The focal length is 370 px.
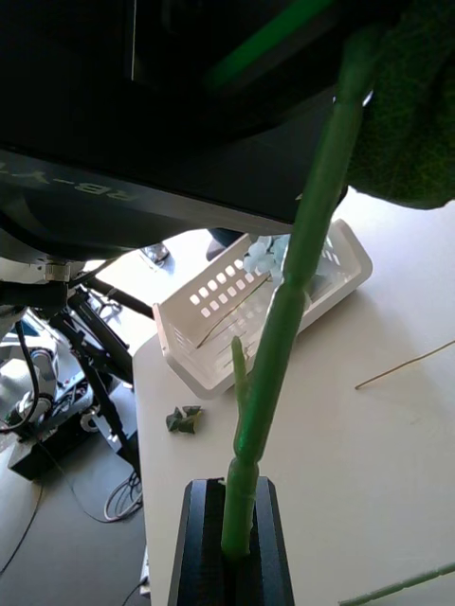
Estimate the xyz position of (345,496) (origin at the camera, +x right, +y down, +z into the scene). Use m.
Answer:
(0.132, 0.208, 0.399)

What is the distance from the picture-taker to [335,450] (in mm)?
445

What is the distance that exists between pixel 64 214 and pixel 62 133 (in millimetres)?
47

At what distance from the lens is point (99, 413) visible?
210.8 cm

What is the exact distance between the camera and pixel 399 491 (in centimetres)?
37.1

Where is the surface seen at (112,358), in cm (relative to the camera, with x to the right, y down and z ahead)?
(-31.0, 15.2, 104.7)

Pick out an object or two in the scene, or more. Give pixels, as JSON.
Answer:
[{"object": "stem", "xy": [283, 322]}]

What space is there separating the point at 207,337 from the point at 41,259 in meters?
0.646

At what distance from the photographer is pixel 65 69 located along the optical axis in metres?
0.068

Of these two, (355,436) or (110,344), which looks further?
(110,344)

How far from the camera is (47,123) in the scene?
0.222 ft

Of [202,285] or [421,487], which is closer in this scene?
[421,487]

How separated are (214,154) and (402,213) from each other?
0.733m

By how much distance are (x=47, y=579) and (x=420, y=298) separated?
1950mm

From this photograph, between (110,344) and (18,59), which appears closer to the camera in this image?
(18,59)

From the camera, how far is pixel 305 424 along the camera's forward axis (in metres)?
0.498

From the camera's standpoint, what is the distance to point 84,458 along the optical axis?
7.036 feet

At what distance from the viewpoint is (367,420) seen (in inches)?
17.64
